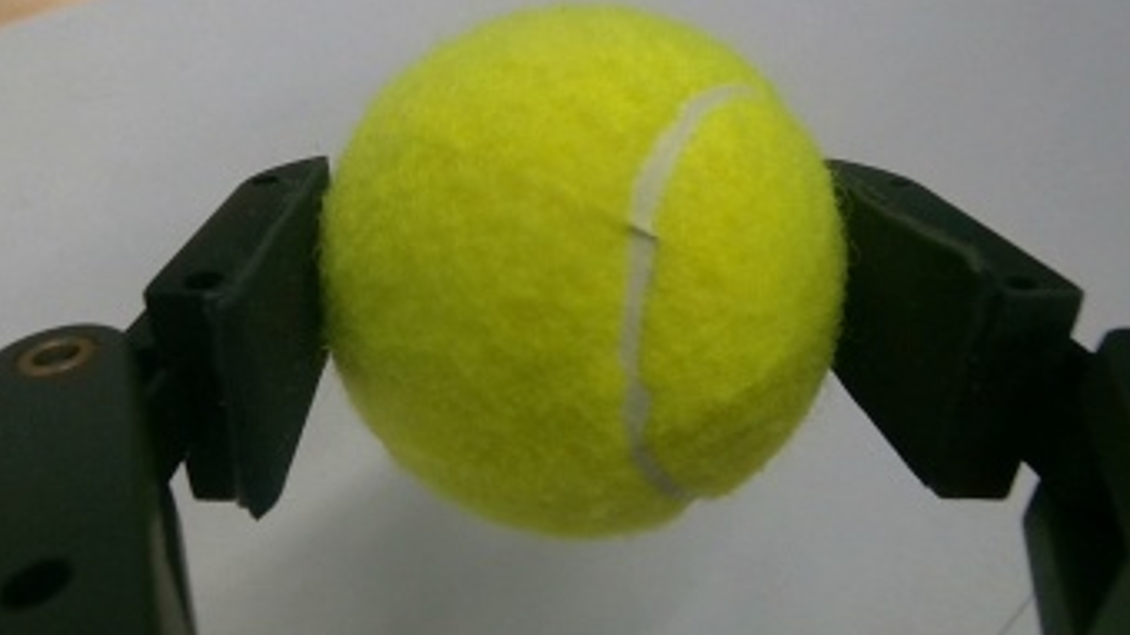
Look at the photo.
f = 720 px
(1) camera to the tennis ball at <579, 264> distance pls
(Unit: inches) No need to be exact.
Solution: Roughly 3 in.
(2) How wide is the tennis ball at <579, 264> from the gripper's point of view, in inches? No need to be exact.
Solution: Roughly 3 in.
